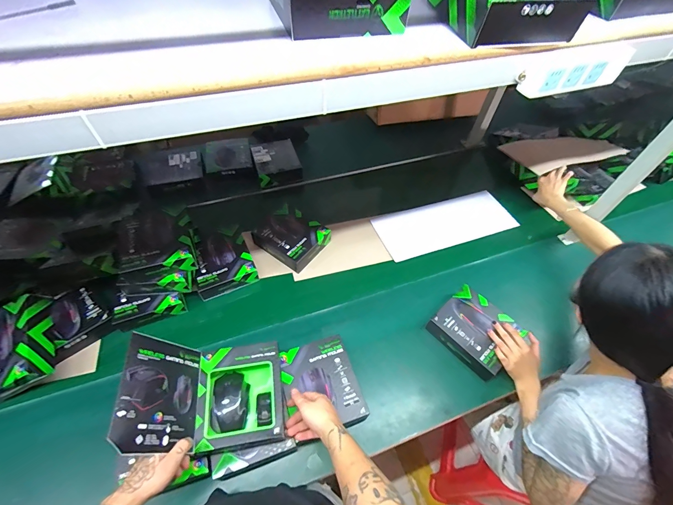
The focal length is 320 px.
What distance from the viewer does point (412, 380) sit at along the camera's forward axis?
0.766 meters

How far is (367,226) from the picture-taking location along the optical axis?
1.013m

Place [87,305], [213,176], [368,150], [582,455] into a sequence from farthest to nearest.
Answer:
[368,150]
[213,176]
[87,305]
[582,455]

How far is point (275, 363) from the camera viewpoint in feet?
2.152

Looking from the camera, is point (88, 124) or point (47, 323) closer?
point (88, 124)

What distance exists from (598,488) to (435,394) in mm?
317

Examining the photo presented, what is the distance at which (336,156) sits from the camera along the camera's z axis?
131.6cm

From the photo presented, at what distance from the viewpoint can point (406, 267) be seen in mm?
946

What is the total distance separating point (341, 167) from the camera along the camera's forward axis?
1.356 metres

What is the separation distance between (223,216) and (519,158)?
1.004 metres

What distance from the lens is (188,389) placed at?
58.3 cm

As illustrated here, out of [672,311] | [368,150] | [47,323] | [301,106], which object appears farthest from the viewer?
[368,150]

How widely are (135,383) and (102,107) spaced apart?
406 millimetres

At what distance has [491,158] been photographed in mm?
1217

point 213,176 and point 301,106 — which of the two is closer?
point 301,106

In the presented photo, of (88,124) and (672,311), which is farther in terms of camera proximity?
(672,311)

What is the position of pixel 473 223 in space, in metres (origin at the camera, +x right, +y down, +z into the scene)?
(0.451, -0.095, 1.042)

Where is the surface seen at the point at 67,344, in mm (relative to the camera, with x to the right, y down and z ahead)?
(-598, 204, 705)

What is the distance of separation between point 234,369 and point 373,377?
321mm

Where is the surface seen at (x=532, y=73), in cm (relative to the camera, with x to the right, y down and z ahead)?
(28.5, -26.0, 46.0)

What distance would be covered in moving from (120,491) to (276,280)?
0.537 metres

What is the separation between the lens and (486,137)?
131.5cm

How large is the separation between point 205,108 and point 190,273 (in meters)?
0.514
